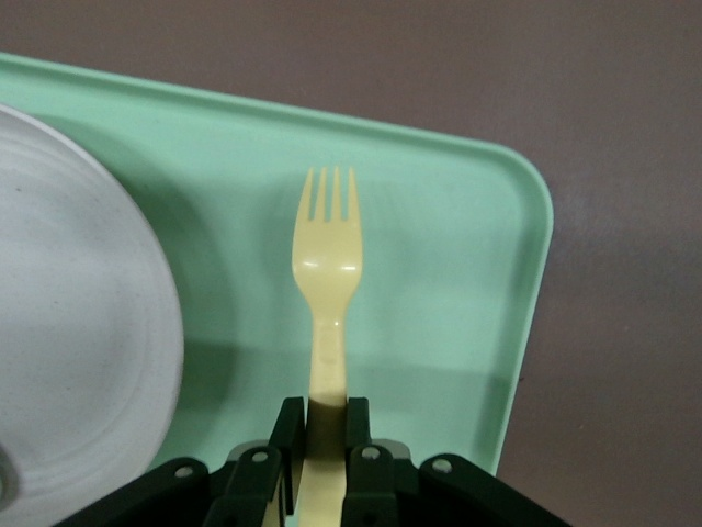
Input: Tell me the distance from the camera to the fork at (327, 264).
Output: 14.9 centimeters
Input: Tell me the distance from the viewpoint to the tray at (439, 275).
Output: 20.0 centimeters
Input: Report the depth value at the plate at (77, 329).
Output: 19.8 centimeters
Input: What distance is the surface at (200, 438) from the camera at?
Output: 20.7 centimeters
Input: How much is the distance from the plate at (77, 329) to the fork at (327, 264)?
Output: 13.4 centimeters
